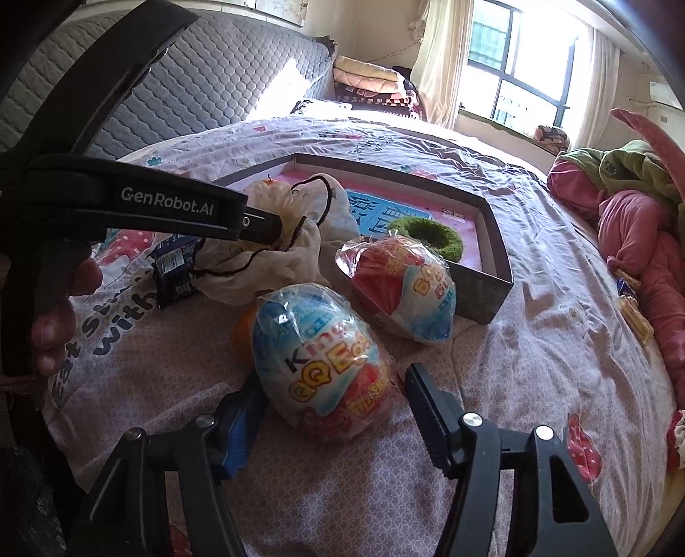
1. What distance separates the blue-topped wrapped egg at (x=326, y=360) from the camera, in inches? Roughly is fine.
About 3 in.
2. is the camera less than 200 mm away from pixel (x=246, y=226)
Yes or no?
Yes.
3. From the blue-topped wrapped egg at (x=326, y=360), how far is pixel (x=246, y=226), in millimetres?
About 81 mm.
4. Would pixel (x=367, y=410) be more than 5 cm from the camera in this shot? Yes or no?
Yes.
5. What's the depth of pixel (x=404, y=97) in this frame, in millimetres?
About 1438 mm.
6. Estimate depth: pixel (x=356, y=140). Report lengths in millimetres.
About 549 mm.
